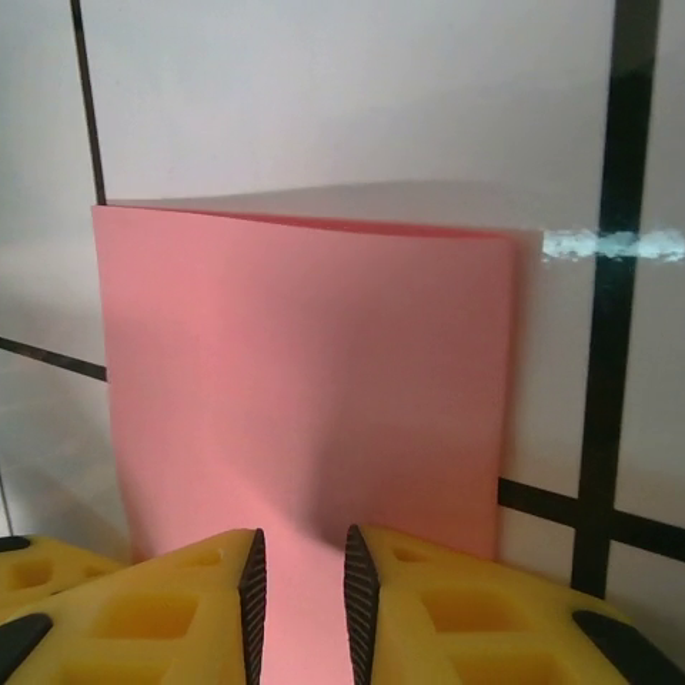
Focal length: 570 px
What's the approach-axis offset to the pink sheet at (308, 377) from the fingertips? Approximately 0.5 in.
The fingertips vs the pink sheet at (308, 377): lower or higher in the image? Lower.
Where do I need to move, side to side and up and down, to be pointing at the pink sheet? Left: 0.0 in and up: 1.1 in.
